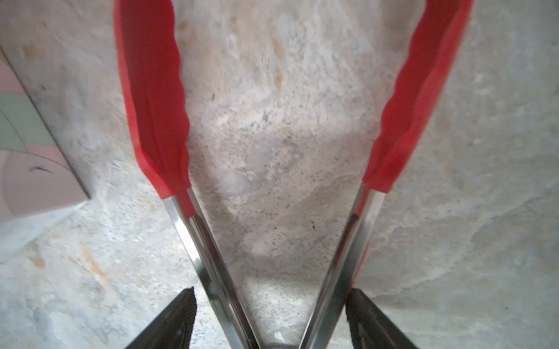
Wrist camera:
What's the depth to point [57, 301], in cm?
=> 14
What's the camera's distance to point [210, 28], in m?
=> 0.10
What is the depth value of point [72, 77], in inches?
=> 4
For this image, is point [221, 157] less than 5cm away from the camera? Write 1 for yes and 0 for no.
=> 0
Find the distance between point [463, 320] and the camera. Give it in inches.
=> 4
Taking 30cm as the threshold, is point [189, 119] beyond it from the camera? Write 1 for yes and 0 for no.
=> 0
